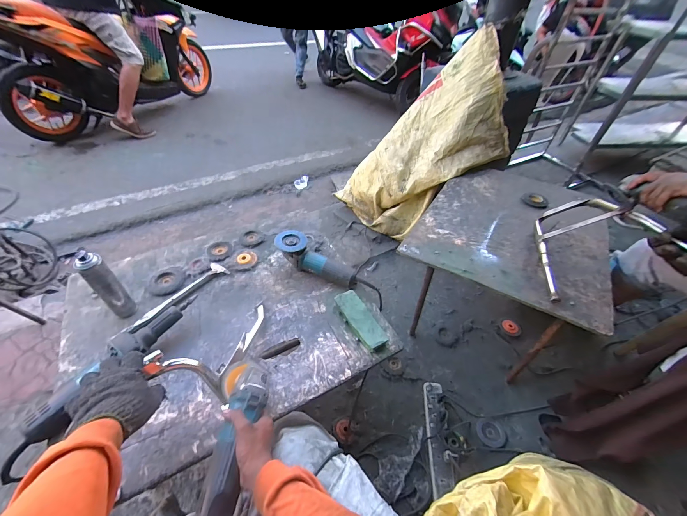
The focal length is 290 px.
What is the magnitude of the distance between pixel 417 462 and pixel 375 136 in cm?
226.0

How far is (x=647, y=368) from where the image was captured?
2.592 feet

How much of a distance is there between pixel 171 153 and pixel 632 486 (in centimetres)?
300.6

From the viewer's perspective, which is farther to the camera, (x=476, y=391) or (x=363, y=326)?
(x=476, y=391)

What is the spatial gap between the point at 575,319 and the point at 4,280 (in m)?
2.288

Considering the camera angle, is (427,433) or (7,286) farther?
(7,286)

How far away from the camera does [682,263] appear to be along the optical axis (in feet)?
2.179

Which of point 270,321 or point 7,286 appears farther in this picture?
point 7,286

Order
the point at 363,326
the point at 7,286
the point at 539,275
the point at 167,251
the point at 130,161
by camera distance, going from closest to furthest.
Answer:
the point at 363,326
the point at 539,275
the point at 167,251
the point at 7,286
the point at 130,161

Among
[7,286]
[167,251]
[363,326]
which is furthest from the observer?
[7,286]

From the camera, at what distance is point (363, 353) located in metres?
0.739

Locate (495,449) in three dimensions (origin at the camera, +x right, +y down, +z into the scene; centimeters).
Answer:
(48.6, 61.2, 94.0)

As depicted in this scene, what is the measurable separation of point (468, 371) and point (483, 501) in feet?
1.790

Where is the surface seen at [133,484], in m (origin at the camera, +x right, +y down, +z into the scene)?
(-0.384, 0.413, 0.537)

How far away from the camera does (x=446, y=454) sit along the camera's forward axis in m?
0.867

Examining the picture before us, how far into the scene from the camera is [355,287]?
34.60 inches

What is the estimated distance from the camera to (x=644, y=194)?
2.427 ft

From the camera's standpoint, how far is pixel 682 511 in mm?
823

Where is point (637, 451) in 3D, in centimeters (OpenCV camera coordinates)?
(84.7, 55.6, 84.9)

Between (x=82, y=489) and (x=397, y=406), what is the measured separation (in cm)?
88.7

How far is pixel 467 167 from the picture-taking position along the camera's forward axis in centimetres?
128.1

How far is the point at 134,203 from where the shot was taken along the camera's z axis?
1.885m

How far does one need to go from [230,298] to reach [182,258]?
9.72 inches
